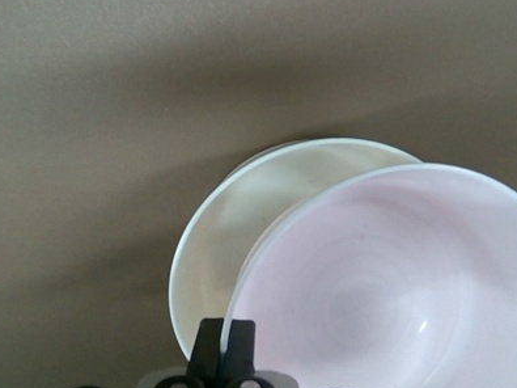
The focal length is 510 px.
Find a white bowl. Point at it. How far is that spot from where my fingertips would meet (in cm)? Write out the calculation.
Where the fingertips would meet: at (226, 349), depth: about 16.4 cm
White bowl: at (255, 211), depth: about 21.5 cm
Forward = object depth - fingertip depth = 21.5 - 16.4 = 5.1 cm
Right of the fingertips: about 0.9 cm
Down from the fingertips: about -3.9 cm
Total distance = sqrt(forward^2 + right^2 + down^2) = sqrt(5.1^2 + 0.9^2 + (-3.9)^2) = 6.5 cm
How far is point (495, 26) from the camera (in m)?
0.21
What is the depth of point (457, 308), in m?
0.20
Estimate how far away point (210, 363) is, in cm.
13.3
